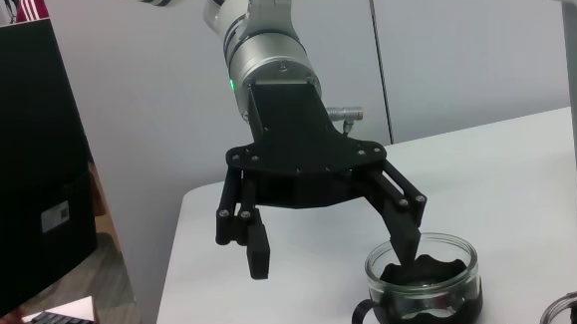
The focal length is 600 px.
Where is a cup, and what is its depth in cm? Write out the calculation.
Position in the image: (434, 301)
Endpoints: (369, 292), (480, 288)
Size in the image = sqrt((480 - 369)**2 + (292 - 288)**2) = 111 px
Physical size ~ 7.3 cm
Depth = focal length * physical size / size in the image = 600 * 7.3 / 111 = 39.5 cm
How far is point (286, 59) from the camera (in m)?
0.427
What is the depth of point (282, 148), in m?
0.351
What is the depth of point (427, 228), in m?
0.566
